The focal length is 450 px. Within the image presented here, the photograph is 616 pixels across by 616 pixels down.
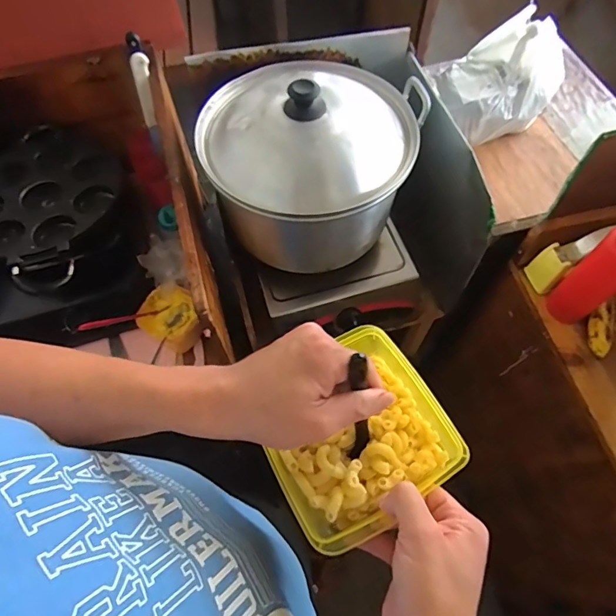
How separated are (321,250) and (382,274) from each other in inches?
6.29

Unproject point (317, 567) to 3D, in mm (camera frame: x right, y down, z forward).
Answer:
(25, 711, 1232)

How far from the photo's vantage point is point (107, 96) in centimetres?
85.1

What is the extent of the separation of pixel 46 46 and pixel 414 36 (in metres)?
1.301

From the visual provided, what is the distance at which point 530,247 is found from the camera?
74.8cm

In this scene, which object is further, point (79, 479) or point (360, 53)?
point (360, 53)

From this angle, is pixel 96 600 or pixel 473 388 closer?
pixel 96 600

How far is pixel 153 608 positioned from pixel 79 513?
0.225 feet

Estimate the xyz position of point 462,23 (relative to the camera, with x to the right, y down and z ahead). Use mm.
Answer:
(663, -1217, 1927)

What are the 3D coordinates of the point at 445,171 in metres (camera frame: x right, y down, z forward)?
(0.211, -0.209, 0.688)

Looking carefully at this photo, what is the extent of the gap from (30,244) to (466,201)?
2.236ft

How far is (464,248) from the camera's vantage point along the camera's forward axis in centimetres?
72.9

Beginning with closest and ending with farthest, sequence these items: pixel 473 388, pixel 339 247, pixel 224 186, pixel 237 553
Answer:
pixel 237 553 → pixel 224 186 → pixel 339 247 → pixel 473 388

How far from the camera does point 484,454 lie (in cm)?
106.1

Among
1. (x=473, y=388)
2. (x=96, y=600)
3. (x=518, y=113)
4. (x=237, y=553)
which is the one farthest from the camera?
(x=473, y=388)

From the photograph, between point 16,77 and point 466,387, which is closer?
point 16,77

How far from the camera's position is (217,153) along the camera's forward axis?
2.080ft

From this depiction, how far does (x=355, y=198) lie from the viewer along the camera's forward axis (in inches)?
23.91

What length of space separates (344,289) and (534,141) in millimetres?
618

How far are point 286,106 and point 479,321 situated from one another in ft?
2.108

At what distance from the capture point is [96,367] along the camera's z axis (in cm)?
33.6

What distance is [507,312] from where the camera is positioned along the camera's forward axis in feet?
2.854

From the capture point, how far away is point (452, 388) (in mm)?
1124
